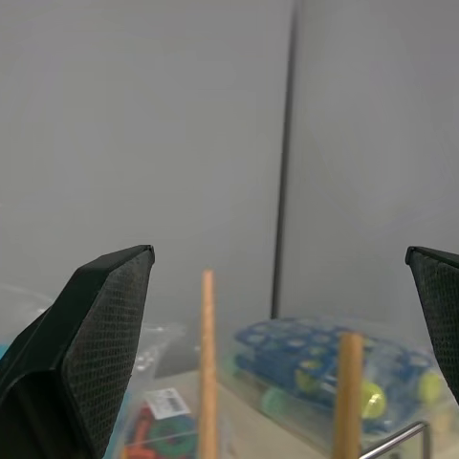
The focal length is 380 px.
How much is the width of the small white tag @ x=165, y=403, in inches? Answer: 1.5 inches
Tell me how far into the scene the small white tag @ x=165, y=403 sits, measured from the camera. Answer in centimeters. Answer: 40.1 centimeters
